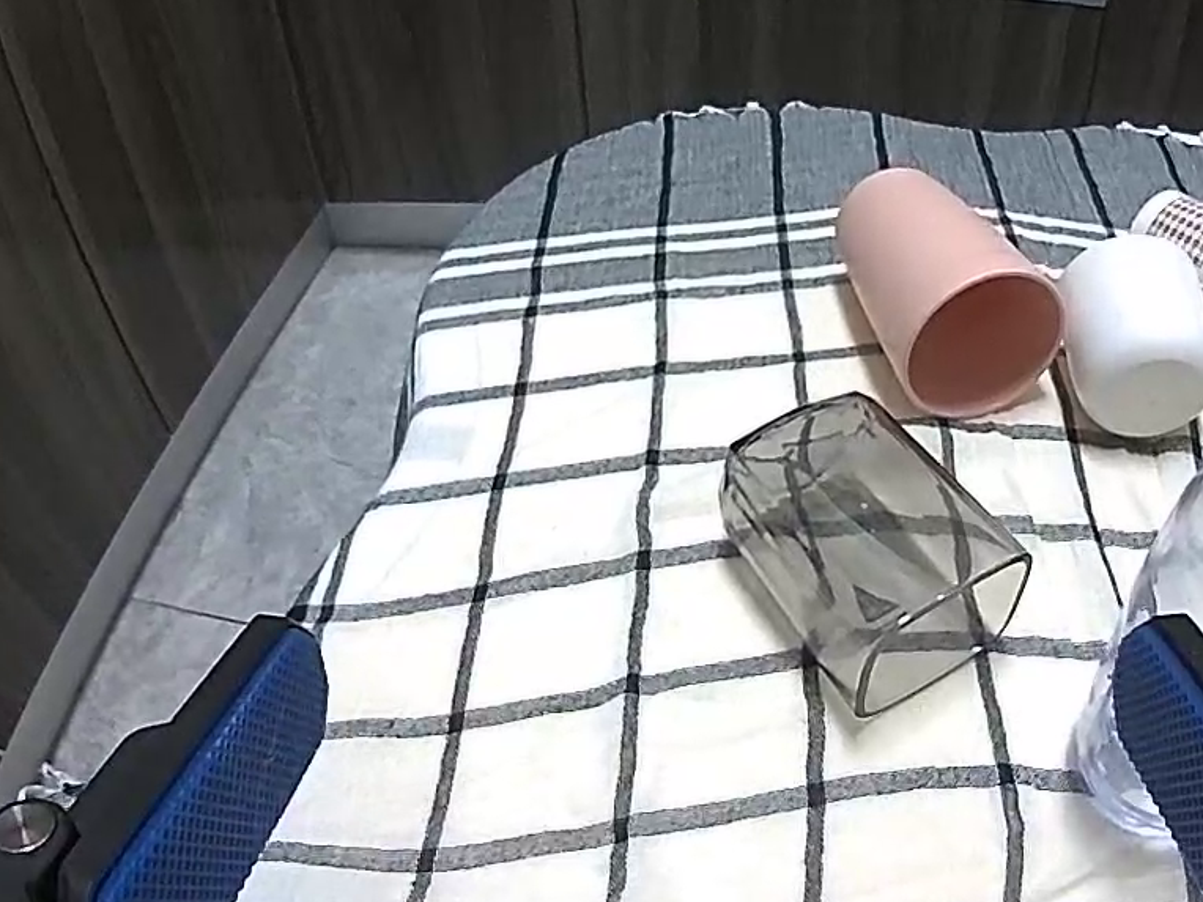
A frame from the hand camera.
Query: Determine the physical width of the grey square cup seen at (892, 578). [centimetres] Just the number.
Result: 7.2
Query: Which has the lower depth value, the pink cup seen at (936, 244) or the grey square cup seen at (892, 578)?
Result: grey square cup
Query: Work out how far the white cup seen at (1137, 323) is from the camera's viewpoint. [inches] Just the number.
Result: 14.1
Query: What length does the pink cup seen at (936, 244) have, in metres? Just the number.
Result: 0.116
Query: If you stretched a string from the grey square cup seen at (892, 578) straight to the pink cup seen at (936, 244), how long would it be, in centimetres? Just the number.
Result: 15.7
